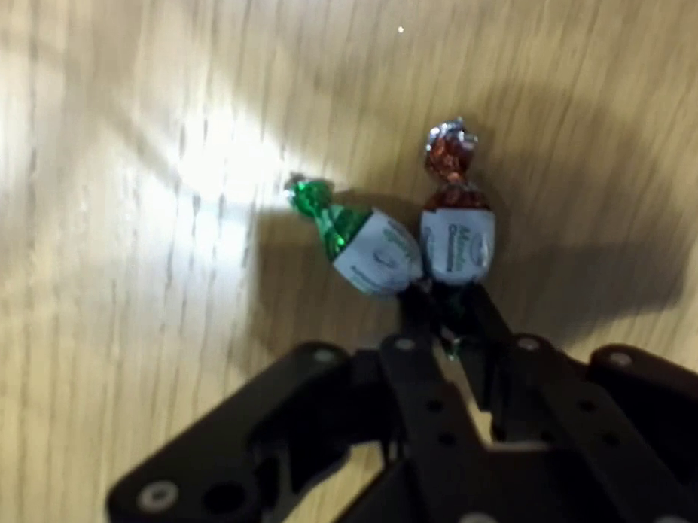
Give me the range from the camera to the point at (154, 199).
Approx. 15.5 centimeters
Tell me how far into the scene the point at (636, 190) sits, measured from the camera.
Approx. 16.9 centimeters
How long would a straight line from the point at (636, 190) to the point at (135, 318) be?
Approx. 15.6 centimeters
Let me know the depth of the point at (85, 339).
Approx. 16.6 centimeters
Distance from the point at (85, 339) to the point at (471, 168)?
Approx. 12.6 centimeters
